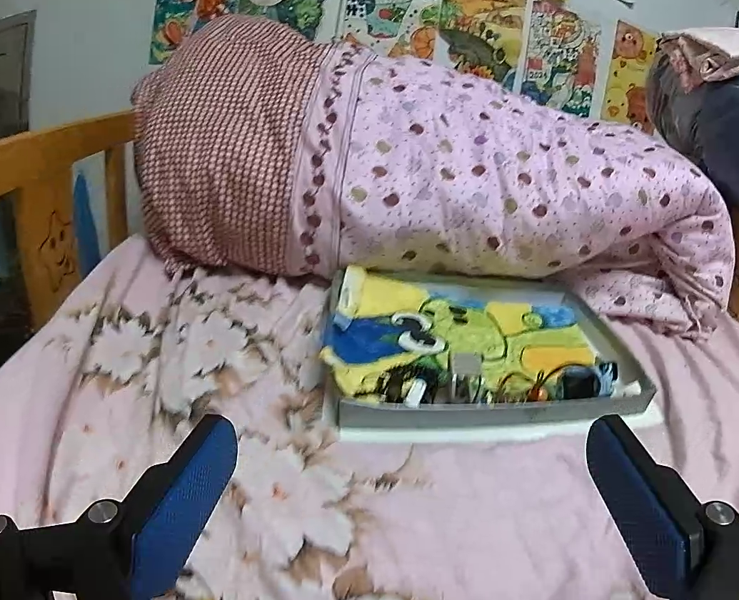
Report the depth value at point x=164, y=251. 573 millimeters
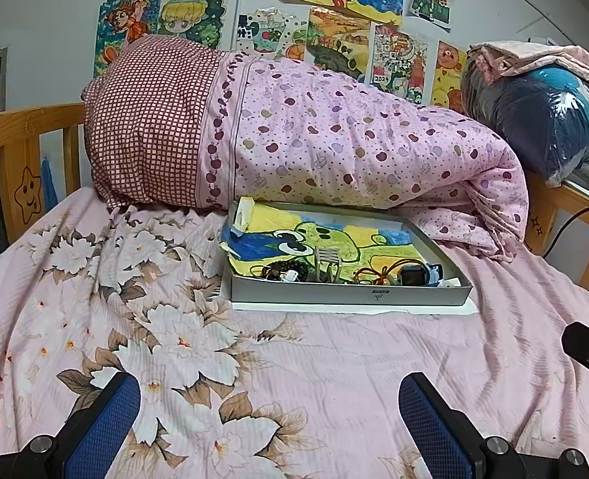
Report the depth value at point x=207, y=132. 524 millimeters
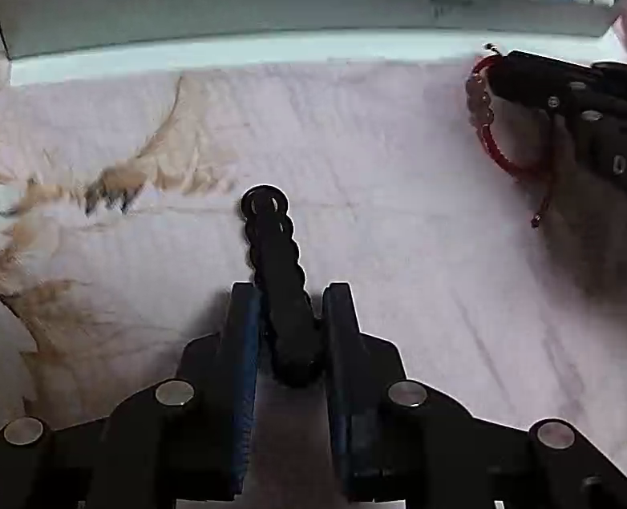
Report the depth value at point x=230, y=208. 140 millimeters
